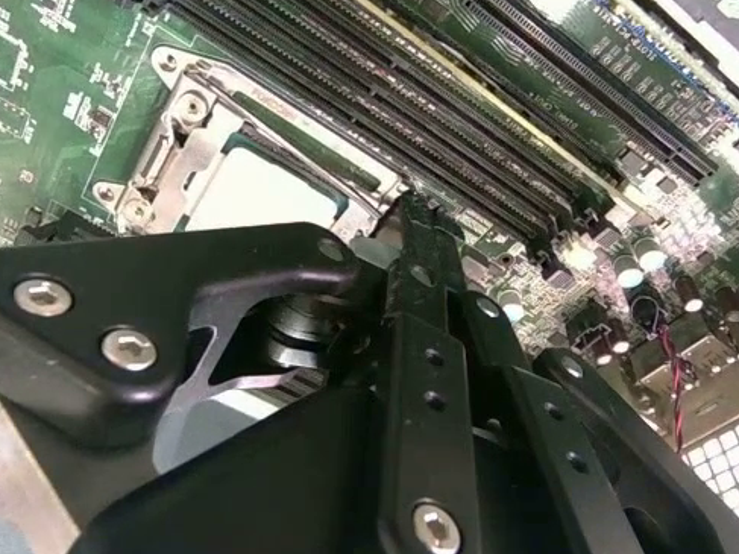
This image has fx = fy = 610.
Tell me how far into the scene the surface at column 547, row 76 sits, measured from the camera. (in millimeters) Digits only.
168
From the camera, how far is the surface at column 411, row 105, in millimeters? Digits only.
174
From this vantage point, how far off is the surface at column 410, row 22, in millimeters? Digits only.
160
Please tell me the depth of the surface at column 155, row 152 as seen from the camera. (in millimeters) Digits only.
186
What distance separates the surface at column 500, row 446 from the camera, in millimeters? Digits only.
90
